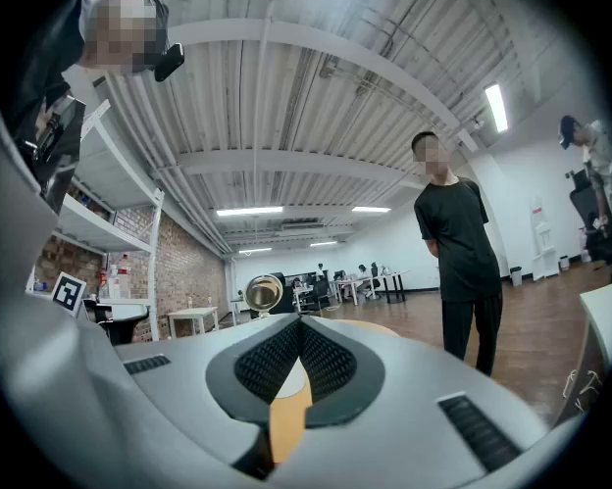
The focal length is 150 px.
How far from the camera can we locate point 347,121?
159.2 centimetres

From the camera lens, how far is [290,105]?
4.309 ft

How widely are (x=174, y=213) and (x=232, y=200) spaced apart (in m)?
1.181

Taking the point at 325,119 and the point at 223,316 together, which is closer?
the point at 325,119

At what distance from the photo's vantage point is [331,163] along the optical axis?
216.9 centimetres

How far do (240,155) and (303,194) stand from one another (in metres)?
1.663

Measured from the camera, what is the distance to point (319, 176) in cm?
268.6

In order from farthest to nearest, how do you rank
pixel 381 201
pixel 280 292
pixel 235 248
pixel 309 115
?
1. pixel 235 248
2. pixel 381 201
3. pixel 309 115
4. pixel 280 292

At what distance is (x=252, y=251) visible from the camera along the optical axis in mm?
4772

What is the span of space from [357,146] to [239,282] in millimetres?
4947

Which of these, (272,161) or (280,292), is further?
(272,161)

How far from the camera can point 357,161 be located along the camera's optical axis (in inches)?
92.64

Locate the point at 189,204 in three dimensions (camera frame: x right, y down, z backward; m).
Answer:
(-1.900, -0.657, -2.010)

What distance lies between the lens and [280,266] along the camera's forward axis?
491.7 centimetres

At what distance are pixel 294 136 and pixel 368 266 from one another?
4396 mm

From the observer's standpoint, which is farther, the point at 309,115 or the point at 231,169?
the point at 231,169

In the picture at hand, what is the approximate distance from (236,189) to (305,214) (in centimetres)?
170.7

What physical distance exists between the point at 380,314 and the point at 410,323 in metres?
0.868

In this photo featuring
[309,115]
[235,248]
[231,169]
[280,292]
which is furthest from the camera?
[235,248]

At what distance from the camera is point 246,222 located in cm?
393.9

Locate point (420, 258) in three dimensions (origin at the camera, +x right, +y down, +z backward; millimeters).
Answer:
(2965, 361, -3299)

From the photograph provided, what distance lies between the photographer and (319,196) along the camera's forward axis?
3350 millimetres

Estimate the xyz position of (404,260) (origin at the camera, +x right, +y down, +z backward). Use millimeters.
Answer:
(2768, 445, -3722)
